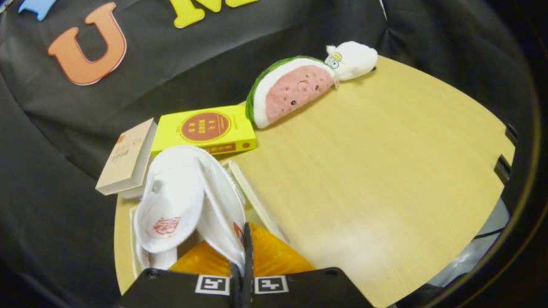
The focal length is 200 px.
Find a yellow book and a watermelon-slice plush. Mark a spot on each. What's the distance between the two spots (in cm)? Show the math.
Yellow book: at (213, 129), depth ≈ 49.8 cm
Watermelon-slice plush: at (297, 79), depth ≈ 48.5 cm
Offset across the image ≈ 26.6 cm
Depth offset = 49.8 − 48.5 = 1.3 cm
Total distance = √(offset across the image² + depth offset²) = √(26.6² + 1.3²) = 26.6 cm
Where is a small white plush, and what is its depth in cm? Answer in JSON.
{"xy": [351, 60], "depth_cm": 50.0}
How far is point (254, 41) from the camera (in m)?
0.658
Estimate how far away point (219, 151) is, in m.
0.481
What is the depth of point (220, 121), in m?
0.523
